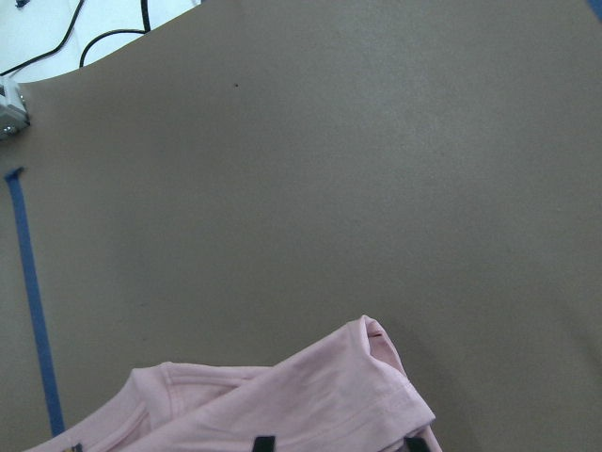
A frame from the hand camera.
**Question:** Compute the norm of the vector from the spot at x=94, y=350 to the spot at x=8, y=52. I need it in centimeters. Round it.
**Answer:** Best guess: 44cm.

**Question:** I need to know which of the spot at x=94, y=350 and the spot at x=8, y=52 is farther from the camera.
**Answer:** The spot at x=8, y=52 is further away.

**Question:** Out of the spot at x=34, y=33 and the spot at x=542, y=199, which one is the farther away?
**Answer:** That would be the spot at x=34, y=33.

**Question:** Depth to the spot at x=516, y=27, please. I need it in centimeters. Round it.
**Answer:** I'd say 26cm.

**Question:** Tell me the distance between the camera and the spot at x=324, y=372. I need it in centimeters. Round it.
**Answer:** Somewhere near 24cm.

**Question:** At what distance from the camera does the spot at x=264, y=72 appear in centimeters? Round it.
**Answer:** The spot at x=264, y=72 sits about 30cm away.

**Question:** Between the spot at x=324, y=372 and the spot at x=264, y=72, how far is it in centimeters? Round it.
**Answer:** Around 20cm, point to point.

